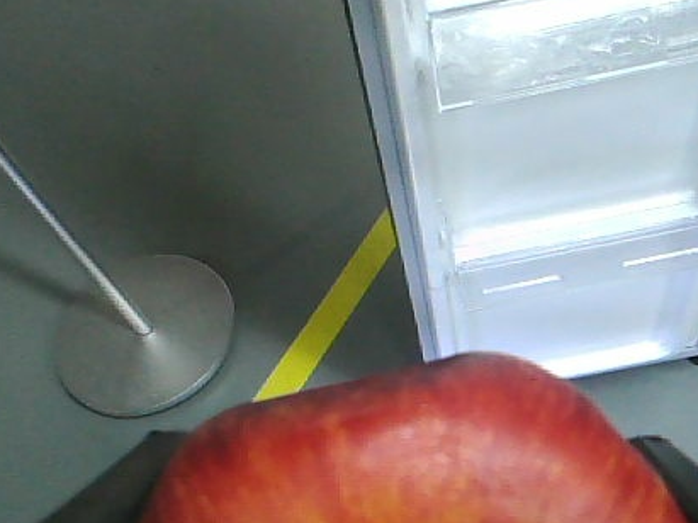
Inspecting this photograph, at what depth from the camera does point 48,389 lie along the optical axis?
1331 millimetres

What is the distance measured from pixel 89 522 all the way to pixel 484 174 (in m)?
0.682

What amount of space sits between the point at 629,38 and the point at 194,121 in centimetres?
118.1

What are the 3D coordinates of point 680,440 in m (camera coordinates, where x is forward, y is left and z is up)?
(1.098, -0.445, -0.242)

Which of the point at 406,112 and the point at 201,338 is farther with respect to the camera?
the point at 201,338

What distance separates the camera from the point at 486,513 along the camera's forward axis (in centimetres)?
8.6

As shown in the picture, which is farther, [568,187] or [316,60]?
[316,60]

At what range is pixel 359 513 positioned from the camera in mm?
88

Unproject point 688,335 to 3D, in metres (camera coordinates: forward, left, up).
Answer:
(1.050, -0.436, -0.095)

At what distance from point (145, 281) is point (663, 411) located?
81.7cm

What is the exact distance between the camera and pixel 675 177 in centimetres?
78.4

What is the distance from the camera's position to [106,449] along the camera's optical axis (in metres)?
1.253

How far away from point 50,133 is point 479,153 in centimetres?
117.6

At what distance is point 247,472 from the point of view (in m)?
0.091

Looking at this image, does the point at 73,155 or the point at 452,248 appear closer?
the point at 452,248

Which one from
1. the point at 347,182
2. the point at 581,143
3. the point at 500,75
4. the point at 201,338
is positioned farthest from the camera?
the point at 347,182

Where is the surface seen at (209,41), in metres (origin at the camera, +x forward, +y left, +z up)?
(1.745, 0.279, 0.446)

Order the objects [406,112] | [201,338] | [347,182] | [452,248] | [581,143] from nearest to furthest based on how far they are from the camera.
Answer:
1. [406,112]
2. [581,143]
3. [452,248]
4. [201,338]
5. [347,182]

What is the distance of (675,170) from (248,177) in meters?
0.883

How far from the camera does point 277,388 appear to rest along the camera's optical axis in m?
1.260

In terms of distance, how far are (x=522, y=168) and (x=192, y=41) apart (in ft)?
3.830

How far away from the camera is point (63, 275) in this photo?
1457mm

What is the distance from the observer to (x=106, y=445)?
1.255 m
